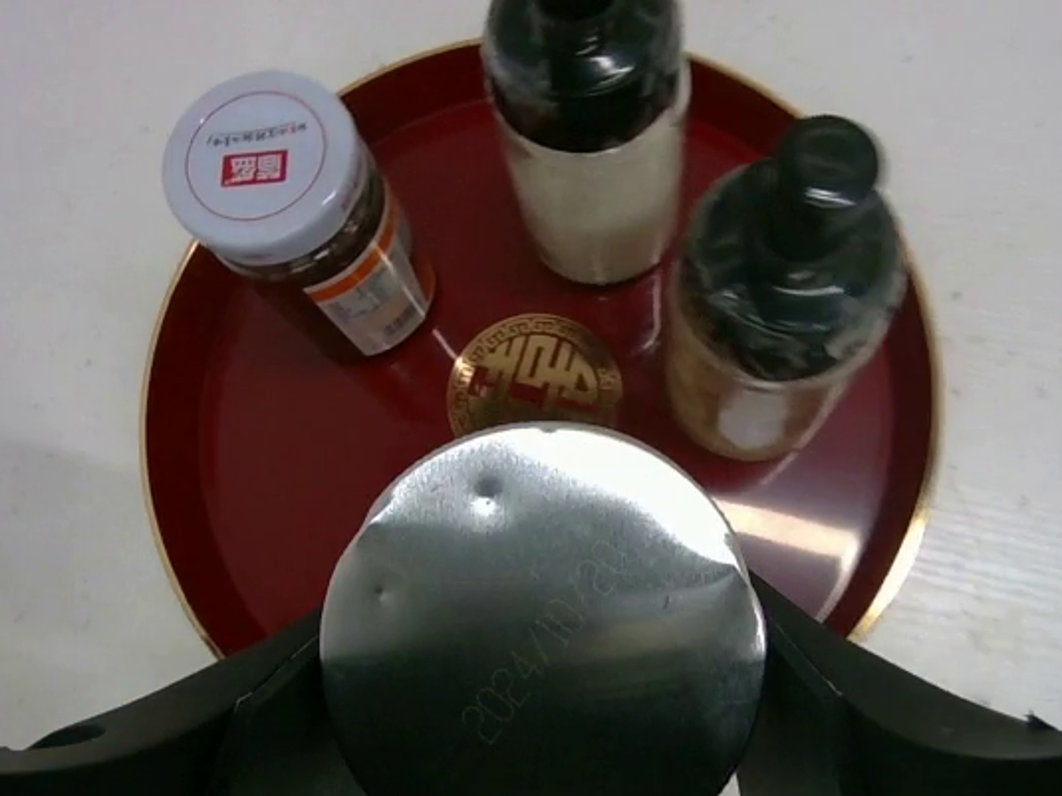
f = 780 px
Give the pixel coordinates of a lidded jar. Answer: (274, 189)
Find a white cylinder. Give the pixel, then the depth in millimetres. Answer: (544, 644), 96 millimeters
